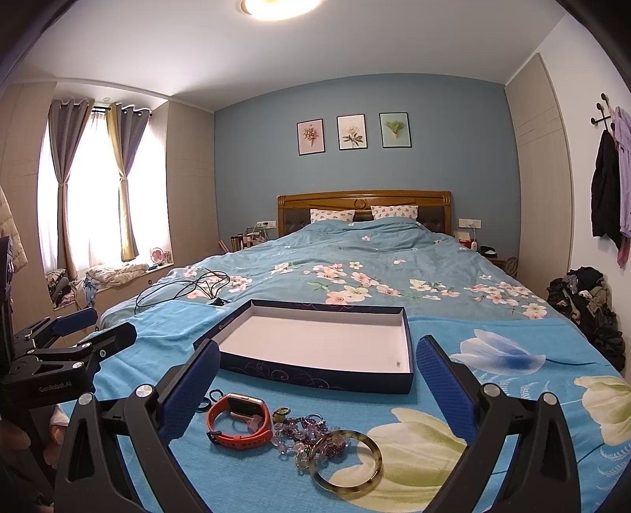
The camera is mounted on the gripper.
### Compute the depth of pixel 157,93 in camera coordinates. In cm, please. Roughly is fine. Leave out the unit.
162

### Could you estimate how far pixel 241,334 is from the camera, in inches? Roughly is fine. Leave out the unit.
16

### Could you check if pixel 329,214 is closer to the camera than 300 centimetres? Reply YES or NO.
YES

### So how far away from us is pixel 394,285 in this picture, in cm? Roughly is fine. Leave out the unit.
88

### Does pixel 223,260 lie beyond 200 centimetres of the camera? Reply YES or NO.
NO

